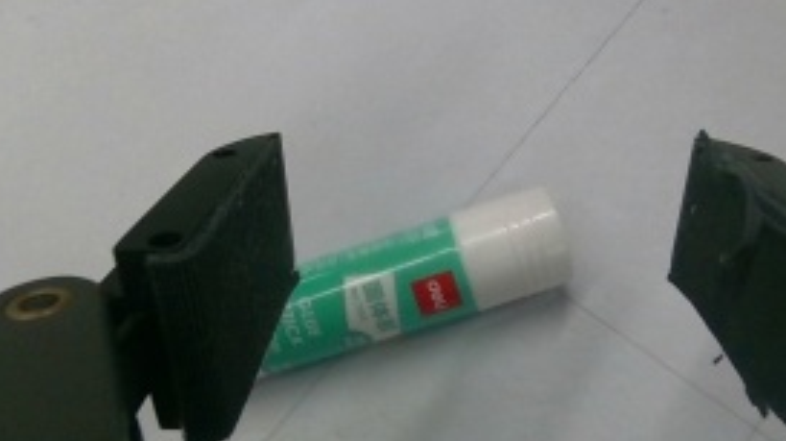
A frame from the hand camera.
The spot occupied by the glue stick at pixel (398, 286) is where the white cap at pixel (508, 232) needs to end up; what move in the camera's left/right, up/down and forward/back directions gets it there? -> 2.7 cm to the left; 1.3 cm down; 0.2 cm back.
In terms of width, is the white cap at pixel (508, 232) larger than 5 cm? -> No.
